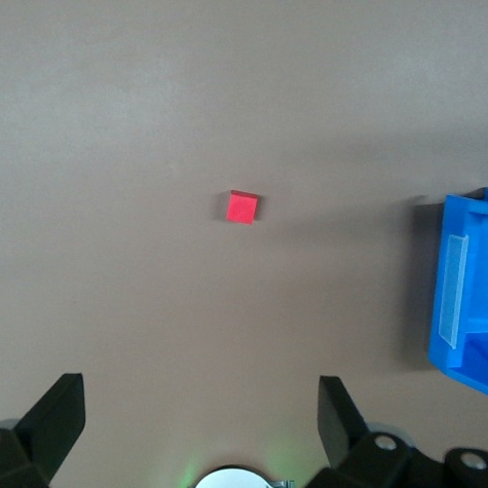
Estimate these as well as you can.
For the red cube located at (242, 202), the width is 3.4 centimetres.
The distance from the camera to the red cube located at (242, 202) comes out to 52.2 centimetres.
